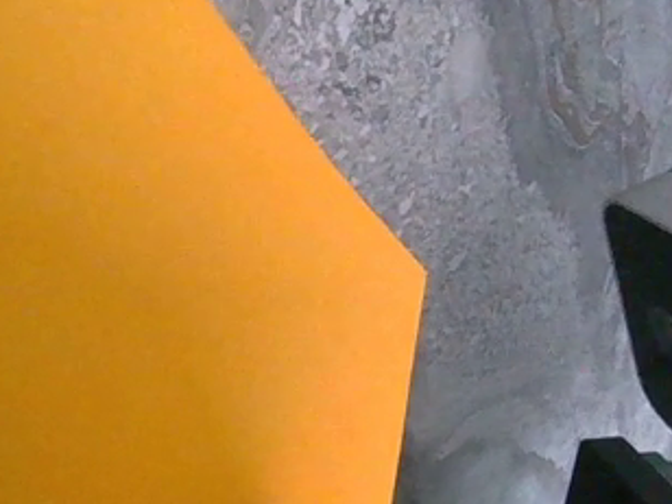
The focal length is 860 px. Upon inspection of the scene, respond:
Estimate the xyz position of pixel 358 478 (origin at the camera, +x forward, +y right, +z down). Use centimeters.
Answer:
(10.4, 0.3, 2.8)

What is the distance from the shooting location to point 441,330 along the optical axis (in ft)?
0.522

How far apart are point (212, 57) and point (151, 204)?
0.014 meters

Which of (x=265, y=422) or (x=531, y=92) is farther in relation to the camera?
(x=531, y=92)

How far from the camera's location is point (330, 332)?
95mm

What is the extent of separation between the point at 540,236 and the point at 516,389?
0.035 m

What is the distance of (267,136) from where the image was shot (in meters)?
0.082

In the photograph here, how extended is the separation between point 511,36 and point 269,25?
2.58 inches

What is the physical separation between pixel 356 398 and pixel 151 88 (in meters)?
0.046

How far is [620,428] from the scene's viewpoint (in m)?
0.264

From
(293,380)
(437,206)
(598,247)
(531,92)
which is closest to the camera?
(293,380)

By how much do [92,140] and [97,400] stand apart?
0.023 m

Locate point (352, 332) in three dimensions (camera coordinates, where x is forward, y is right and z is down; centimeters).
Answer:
(9.7, 0.2, 0.9)

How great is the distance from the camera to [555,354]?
208 mm

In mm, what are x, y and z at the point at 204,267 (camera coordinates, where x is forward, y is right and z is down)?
(80, -13, 1)

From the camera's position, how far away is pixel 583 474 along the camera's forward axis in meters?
0.166

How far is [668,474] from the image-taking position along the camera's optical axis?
162 millimetres

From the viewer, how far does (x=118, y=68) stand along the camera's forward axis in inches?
2.73

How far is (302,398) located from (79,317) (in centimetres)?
3.0

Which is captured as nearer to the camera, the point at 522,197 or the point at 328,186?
the point at 328,186

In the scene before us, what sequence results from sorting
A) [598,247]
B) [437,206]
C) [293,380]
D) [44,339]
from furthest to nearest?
[598,247], [437,206], [293,380], [44,339]

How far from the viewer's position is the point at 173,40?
0.238ft

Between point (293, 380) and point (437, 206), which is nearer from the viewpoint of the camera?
point (293, 380)
